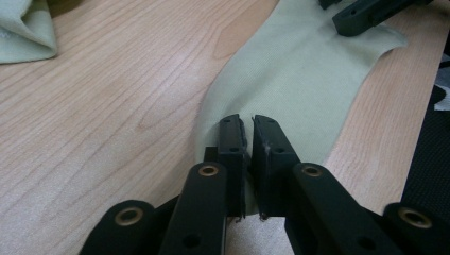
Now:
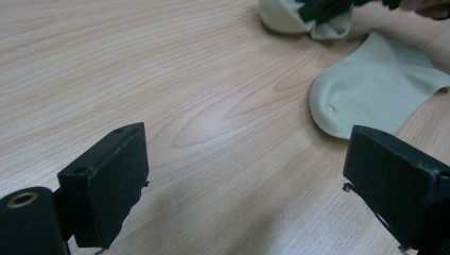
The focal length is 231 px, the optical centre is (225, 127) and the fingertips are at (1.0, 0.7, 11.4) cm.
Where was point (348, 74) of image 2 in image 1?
[256, 70]
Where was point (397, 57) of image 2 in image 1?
[326, 14]
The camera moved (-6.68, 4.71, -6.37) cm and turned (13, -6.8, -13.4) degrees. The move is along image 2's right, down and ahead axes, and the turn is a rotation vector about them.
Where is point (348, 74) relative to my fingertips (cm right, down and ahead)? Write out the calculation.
Same point in image 1: (256, 70)
Lens distortion: small
Without the rotation = (256, 70) rotated by (-13, 6.8, 13.4) degrees = (290, 134)
Disparity in y = 134 - 74 = 60 px
Pixels from centre = 134 - 127 = 7 px
Depth = (focal length × move down - pixels from centre × move ahead) / disparity = (231 × 4.71 - 7 × (-6.37)) / 60 = (1088.01 - (-44.59)) / 60 = 1132.6 / 60 = 18.9 cm
Right of the camera = (x - centre x) × depth / focal length = (348 - 225) × 18.9 / 231 = 10.1 cm
Down from the camera = (y - centre y) × depth / focal length = (74 - 127) × 18.9 / 231 = -4.3 cm
From the fingertips = (right, down, depth) - fingertips = (10.1, -4.3, 18.9) - (1.0, 0.7, 11.4) = (9.1, -5.0, 7.5) cm
Between the fingers? no
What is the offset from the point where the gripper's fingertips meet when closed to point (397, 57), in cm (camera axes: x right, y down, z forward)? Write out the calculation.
Same point in image 1: (326, 14)
Lens distortion: small
Without the rotation = (326, 14) rotated by (-13, 6.8, 13.4) degrees = (370, 97)
Disparity in y = 97 - 57 = 40 px
Pixels from centre = 97 - 127 = -30 px
Depth = (focal length × move down - pixels from centre × move ahead) / disparity = (231 × 4.71 - (-30) × (-6.37)) / 40 = (1088.01 - 191.1) / 40 = 896.91 / 40 = 22.4 cm
Right of the camera ≈ 16.9 cm
Down from the camera ≈ -6.9 cm
From the fingertips = (right, down, depth) - fingertips = (16.9, -6.9, 22.4) - (1.0, 0.7, 11.4) = (15.9, -7.6, 11.0) cm
Between the fingers? no
